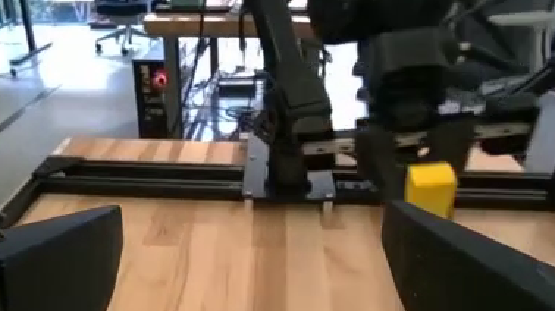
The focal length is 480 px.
### Depth of the spot at pixel (395, 233) from the viewer?
A. 2 cm
B. 11 cm
C. 5 cm
B. 11 cm

### I'd like the distance from the camera to the spot at pixel (229, 261).
A. 56 cm
B. 114 cm
A. 56 cm

### Identify whichever of the spot at pixel (385, 153) and the spot at pixel (338, 179) lies farther from the camera.
A. the spot at pixel (338, 179)
B. the spot at pixel (385, 153)
A. the spot at pixel (338, 179)

### Please give distance of the spot at pixel (385, 153) from the spot at pixel (91, 71).
A. 563 cm
B. 390 cm
B. 390 cm

### How far is the spot at pixel (91, 71) from me, looking through this camera?
A. 383 cm
B. 230 cm
C. 138 cm
A. 383 cm

### What is the direct line distance between the spot at pixel (68, 28) and the spot at pixel (229, 261)?
A. 214 cm
B. 449 cm
B. 449 cm

